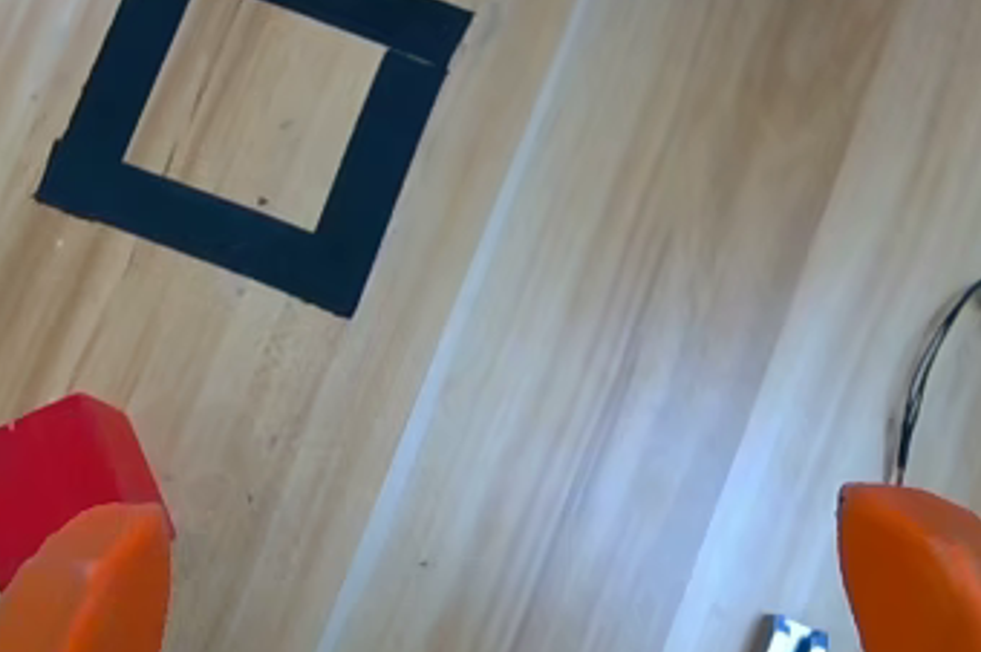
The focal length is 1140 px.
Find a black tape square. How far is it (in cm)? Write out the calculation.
Position in the image: (318, 263)
Opposite edges: (101, 49), (407, 164)
Size in pixels = √((407 − 101)² + (164 − 49)²) = 327 px
Real size ≈ 10.0 cm
Depth = focal length × real size / size in pixels = 1140 × 10.0 / 327 = 34.9 cm
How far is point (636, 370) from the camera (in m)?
0.331
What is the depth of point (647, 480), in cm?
32.8
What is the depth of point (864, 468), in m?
0.327
